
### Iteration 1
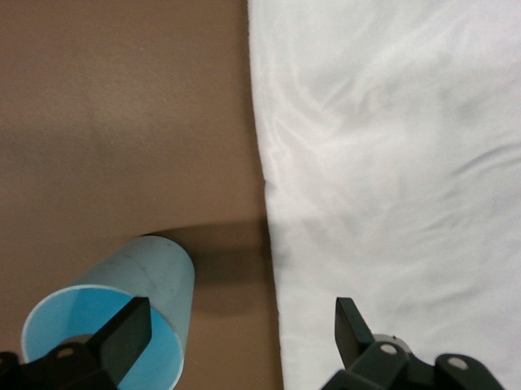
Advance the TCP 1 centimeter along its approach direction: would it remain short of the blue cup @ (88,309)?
Yep.
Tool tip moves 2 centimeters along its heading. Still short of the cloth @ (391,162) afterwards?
Yep.
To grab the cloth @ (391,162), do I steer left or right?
Right.
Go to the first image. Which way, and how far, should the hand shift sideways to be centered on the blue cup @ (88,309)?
Left by 9.8 centimeters.

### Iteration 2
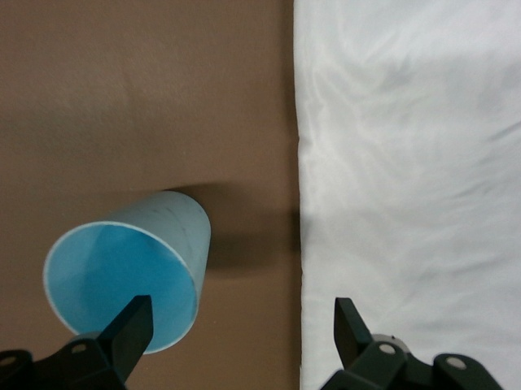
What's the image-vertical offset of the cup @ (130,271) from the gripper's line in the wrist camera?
Up by 1.2 centimeters.
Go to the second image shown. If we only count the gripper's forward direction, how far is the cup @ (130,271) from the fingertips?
3.8 centimeters.

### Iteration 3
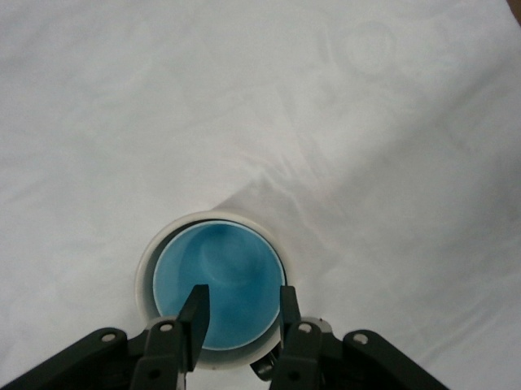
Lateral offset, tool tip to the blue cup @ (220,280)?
Left by 2.4 centimeters.

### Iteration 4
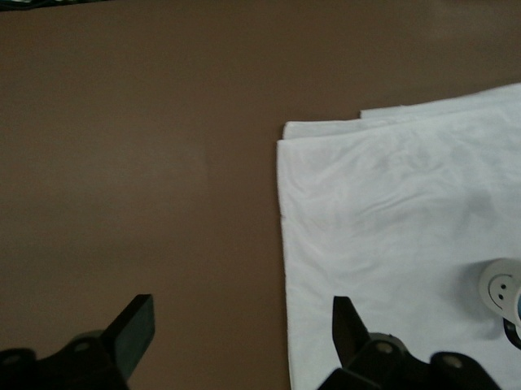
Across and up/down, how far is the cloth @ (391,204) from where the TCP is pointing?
Right by 20.6 centimeters / up by 2.5 centimeters.
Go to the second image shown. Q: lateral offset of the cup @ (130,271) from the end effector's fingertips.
Left by 7.5 centimeters.
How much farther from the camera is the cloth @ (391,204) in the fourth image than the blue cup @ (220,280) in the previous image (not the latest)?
23.4 centimeters.
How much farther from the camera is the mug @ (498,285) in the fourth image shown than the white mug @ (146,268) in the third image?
26.2 centimeters.
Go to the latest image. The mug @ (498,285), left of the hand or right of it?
Right.
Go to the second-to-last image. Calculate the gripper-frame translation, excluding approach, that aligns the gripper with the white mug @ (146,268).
Left by 5.7 centimeters / up by 2.0 centimeters.
